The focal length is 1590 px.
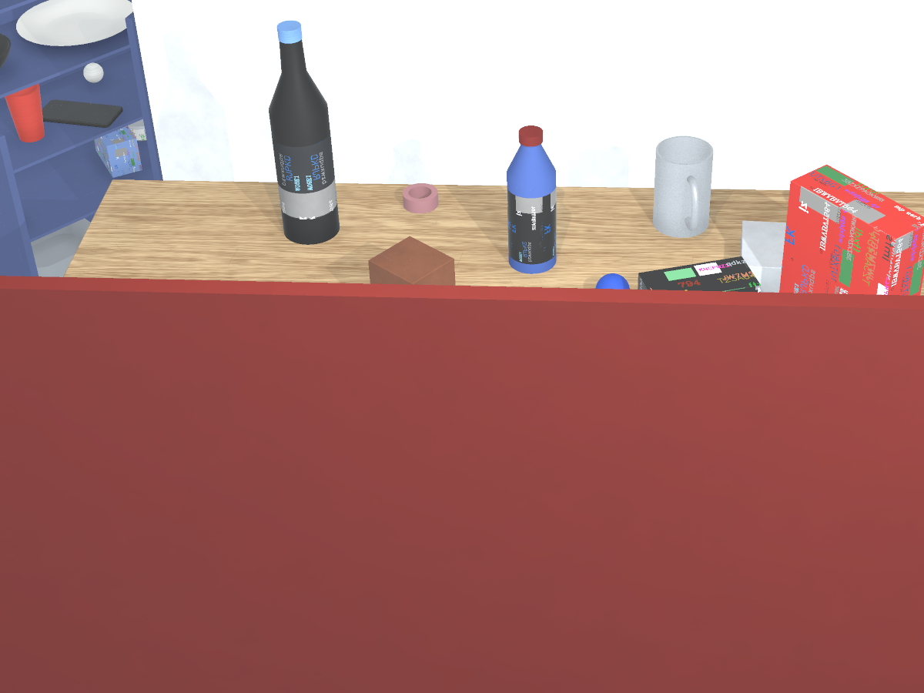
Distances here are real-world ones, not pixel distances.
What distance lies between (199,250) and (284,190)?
0.479 feet

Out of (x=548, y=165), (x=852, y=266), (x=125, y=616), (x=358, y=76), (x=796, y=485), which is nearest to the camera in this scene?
(x=796, y=485)

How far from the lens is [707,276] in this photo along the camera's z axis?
1899mm

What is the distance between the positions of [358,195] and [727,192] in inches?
20.13

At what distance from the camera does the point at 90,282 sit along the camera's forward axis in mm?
1423

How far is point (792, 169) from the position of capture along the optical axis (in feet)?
8.072

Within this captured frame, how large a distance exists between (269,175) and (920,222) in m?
1.151

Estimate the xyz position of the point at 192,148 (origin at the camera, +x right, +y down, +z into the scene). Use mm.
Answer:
(-429, -315, 2536)

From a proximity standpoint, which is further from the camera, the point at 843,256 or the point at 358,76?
the point at 358,76

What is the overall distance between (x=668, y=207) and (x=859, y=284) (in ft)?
1.163

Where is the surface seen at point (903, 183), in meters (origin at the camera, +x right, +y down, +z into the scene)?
(0.682, -0.252, 2.457)

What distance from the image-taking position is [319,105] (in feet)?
6.648

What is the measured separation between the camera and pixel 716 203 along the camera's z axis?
217.1 cm

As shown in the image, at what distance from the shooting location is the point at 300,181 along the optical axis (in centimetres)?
206.8

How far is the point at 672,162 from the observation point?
204.5 centimetres

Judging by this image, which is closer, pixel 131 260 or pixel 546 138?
pixel 131 260

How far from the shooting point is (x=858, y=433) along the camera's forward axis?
1.432 meters
